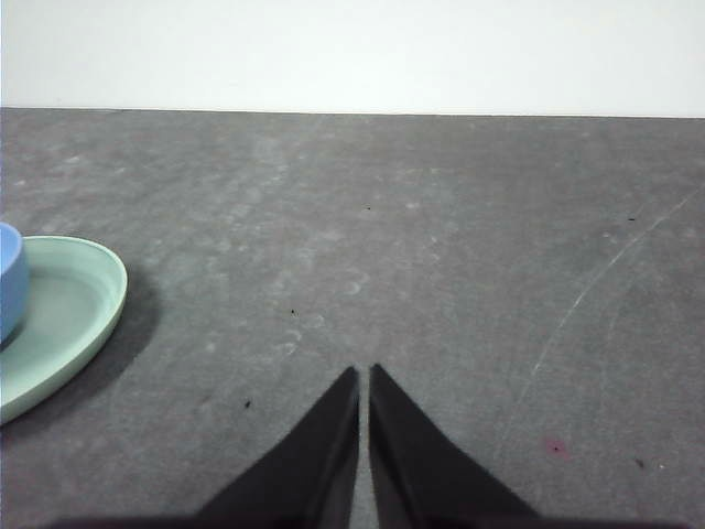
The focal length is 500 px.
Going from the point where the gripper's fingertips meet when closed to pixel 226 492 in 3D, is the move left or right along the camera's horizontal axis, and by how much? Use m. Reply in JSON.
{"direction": "left", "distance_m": 0.021}

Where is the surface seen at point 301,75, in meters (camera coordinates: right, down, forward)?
(-0.084, -0.263, 0.699)

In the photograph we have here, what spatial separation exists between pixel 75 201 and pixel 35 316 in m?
0.193

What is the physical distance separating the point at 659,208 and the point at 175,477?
0.435 metres

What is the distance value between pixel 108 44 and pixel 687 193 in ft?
2.488

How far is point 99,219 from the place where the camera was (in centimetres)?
46.3

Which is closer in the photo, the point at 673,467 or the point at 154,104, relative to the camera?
the point at 673,467

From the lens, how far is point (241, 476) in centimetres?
7.5

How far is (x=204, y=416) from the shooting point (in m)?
0.264

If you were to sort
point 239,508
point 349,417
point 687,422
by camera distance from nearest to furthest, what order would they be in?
point 239,508
point 349,417
point 687,422

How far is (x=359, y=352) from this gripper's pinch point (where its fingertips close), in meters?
0.179

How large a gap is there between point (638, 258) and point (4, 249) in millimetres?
439

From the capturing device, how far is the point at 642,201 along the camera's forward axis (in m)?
0.457

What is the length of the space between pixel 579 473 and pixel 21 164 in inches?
25.62

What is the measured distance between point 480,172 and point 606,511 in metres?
0.372

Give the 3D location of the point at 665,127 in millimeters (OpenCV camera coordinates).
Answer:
(377, -168, 619)

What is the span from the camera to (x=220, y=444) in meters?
0.248

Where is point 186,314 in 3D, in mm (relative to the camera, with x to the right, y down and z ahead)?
(-118, 35, 336)

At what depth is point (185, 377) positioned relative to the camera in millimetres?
288

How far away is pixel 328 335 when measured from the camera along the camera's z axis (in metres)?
0.313

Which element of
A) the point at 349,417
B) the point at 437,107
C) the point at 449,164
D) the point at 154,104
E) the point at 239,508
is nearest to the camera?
the point at 239,508

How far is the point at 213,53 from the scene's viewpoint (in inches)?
27.67

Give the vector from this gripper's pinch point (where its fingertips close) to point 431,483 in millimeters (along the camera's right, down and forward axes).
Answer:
(9, 3, -50)

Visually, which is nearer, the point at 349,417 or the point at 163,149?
the point at 349,417

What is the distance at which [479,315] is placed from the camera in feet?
1.073

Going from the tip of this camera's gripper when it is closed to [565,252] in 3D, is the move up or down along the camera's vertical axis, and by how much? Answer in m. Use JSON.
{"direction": "up", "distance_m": 0.037}

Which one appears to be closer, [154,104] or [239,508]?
[239,508]
